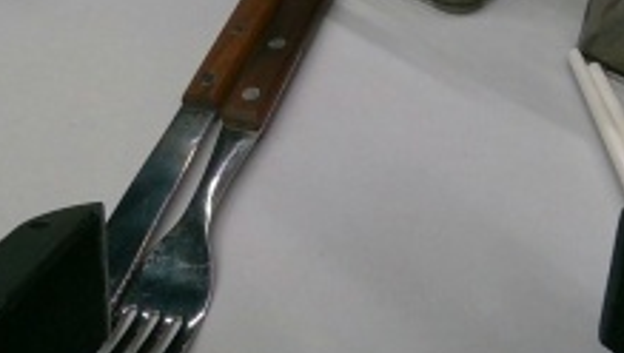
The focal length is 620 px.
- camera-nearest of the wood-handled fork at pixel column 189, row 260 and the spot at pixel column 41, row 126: the wood-handled fork at pixel column 189, row 260
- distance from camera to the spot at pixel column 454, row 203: 173 mm
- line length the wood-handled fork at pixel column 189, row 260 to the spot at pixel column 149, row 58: 100 mm
